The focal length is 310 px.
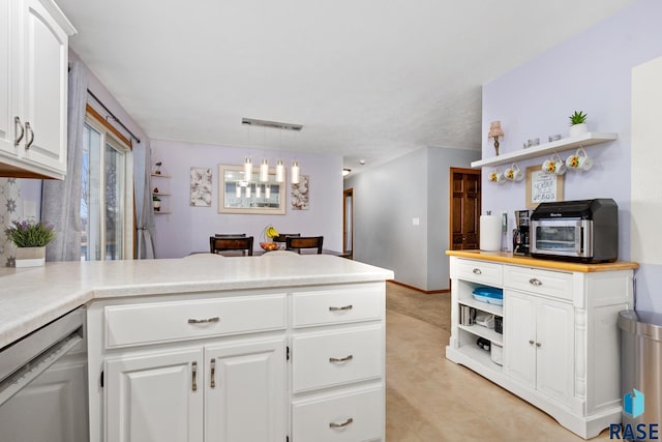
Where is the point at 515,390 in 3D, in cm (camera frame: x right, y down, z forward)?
(126, 116, 212)

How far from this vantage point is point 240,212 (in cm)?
511

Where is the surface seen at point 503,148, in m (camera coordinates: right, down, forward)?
(1.52, -0.64, 2.75)

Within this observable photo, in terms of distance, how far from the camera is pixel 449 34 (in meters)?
2.12

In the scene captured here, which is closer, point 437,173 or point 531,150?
point 531,150

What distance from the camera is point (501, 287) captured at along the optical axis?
225 cm

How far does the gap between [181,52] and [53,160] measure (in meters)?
1.33

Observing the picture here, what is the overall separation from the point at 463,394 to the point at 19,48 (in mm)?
3033

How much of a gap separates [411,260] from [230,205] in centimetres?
324

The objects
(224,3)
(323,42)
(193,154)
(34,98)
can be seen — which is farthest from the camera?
(193,154)

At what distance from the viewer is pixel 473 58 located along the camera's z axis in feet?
7.97

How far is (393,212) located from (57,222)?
5.03m

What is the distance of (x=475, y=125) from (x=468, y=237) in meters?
2.08

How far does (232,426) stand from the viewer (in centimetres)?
128

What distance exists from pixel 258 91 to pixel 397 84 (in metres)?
1.35

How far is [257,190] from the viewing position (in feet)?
16.0

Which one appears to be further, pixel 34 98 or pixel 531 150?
pixel 531 150

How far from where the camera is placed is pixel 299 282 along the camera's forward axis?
4.44ft

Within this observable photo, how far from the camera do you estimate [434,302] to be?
459 centimetres

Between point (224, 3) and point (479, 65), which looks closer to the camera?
point (224, 3)

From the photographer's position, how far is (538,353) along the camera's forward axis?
6.46 feet

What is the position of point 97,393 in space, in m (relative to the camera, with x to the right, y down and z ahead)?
(-0.85, 0.63, 1.13)

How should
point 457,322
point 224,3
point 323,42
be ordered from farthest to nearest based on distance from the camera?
point 457,322, point 323,42, point 224,3
